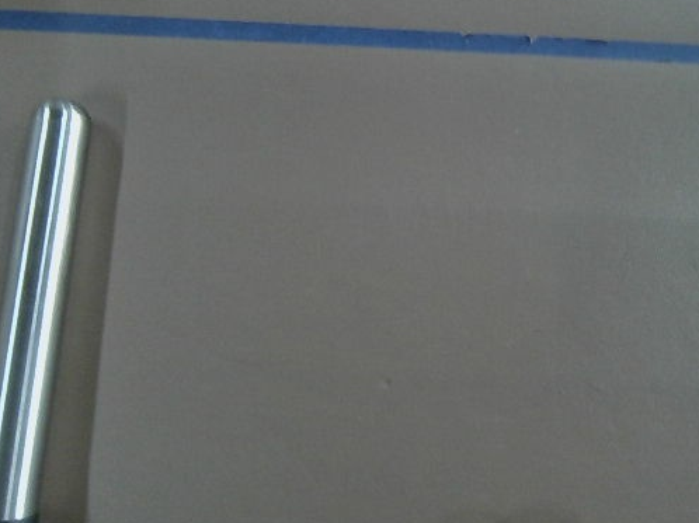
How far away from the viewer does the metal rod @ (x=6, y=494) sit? Around 25.5 centimeters
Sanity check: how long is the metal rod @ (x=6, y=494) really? Around 17.1 centimeters
